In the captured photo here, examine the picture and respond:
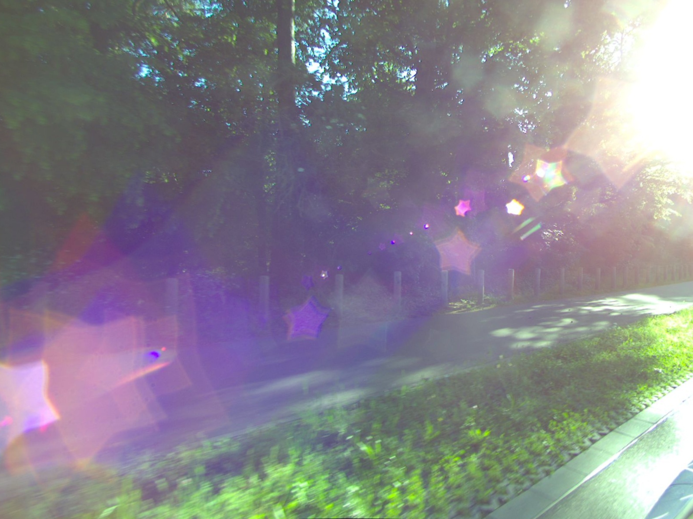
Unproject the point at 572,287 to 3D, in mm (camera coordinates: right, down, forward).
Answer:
(8350, 986, 15739)

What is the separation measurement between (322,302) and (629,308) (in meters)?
8.26

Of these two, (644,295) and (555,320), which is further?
(644,295)

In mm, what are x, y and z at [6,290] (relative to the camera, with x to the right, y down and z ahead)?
(-4593, 406, 5885)

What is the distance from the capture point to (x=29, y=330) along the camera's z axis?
5565 mm

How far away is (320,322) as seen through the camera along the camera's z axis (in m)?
8.09

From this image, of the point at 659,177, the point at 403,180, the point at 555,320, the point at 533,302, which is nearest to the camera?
the point at 555,320

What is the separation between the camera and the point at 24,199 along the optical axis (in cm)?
646

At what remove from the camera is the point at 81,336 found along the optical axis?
19.8 feet

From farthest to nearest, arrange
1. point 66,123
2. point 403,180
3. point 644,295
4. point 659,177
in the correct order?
point 659,177 > point 644,295 > point 403,180 > point 66,123

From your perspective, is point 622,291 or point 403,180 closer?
point 403,180

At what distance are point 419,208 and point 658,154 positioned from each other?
19086mm

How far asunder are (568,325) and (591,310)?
2.74 m

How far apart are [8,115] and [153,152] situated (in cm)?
362

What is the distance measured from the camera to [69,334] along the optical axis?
20.2 ft

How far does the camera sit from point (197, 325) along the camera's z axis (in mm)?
7074

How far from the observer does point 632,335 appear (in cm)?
738

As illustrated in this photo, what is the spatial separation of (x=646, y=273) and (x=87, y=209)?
2711 cm

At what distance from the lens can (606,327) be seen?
309 inches

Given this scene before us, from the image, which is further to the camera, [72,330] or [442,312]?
[442,312]

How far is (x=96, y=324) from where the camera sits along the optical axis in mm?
6778

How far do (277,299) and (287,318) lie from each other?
7.14ft

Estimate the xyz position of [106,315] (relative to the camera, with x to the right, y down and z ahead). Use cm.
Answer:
(-391, 89, 709)
